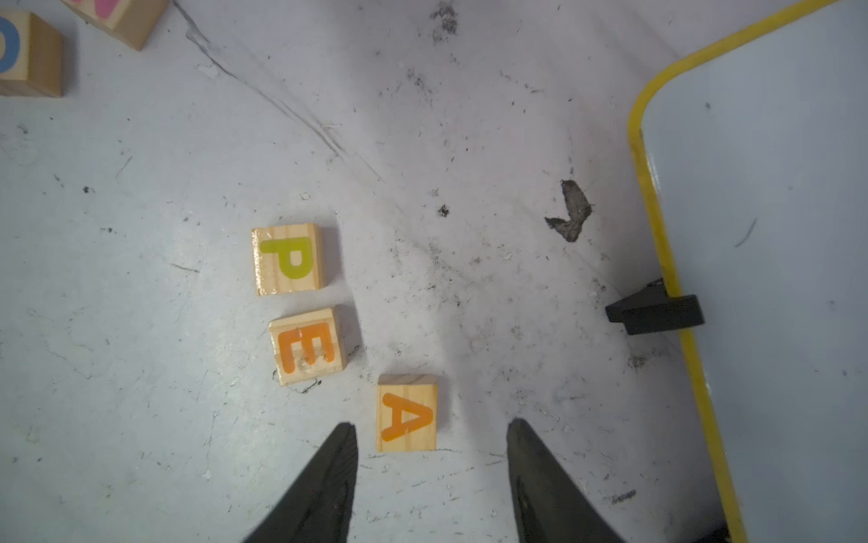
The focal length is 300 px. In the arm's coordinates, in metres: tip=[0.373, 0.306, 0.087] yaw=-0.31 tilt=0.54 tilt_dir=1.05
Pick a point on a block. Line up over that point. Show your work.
Block: at (408, 412)
Going straight down, the gripper lands at: (416, 383)
Error right in the picture ≈ -0.004 m
Error up in the picture ≈ -0.013 m
Picture right, in the arm's axes = (cos(yaw), sin(yaw)) = (cos(-0.31), sin(-0.31)) = (0.952, -0.305)
Picture up, in the arm's axes = (-sin(yaw), cos(yaw)) = (0.305, 0.952)
Move = error right * picture right + error up * picture up = -0.004 * (0.952, -0.305) + (-0.013) * (0.305, 0.952) = (-0.008, -0.011) m
New position = tip + move = (0.373, 0.306) + (-0.008, -0.011) = (0.365, 0.295) m
Length of the move = sqrt((-0.008)^2 + (-0.011)^2) = 0.014 m
Lined up already (within 0.02 m)? 0.014 < 0.02, so yes
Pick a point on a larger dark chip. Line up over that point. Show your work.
Larger dark chip: at (570, 211)
Going straight down, the gripper lands at: (416, 383)
Error right in the picture ≈ 0.087 m
Error up in the picture ≈ 0.086 m
Picture right, in the arm's axes = (cos(yaw), sin(yaw)) = (cos(-0.31), sin(-0.31)) = (0.952, -0.305)
Picture up, in the arm's axes = (-sin(yaw), cos(yaw)) = (0.305, 0.952)
Move = error right * picture right + error up * picture up = 0.087 * (0.952, -0.305) + 0.086 * (0.305, 0.952) = (0.109, 0.055) m
New position = tip + move = (0.373, 0.306) + (0.109, 0.055) = (0.482, 0.361) m
Length of the move = sqrt(0.109^2 + 0.055^2) = 0.122 m
Lined up already (within 0.02 m)? 0.122 >= 0.02, so no
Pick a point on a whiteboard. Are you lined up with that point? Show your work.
Whiteboard: at (774, 236)
Going straight down, the gripper lands at: (416, 383)
Error right in the picture ≈ 0.151 m
Error up in the picture ≈ 0.066 m
Picture right, in the arm's axes = (cos(yaw), sin(yaw)) = (cos(-0.31), sin(-0.31)) = (0.952, -0.305)
Picture up, in the arm's axes = (-sin(yaw), cos(yaw)) = (0.305, 0.952)
Move = error right * picture right + error up * picture up = 0.151 * (0.952, -0.305) + 0.066 * (0.305, 0.952) = (0.164, 0.017) m
New position = tip + move = (0.373, 0.306) + (0.164, 0.017) = (0.537, 0.323) m
Length of the move = sqrt(0.164^2 + 0.017^2) = 0.165 m
Lined up (within 0.02 m)? 0.165 >= 0.02, so no
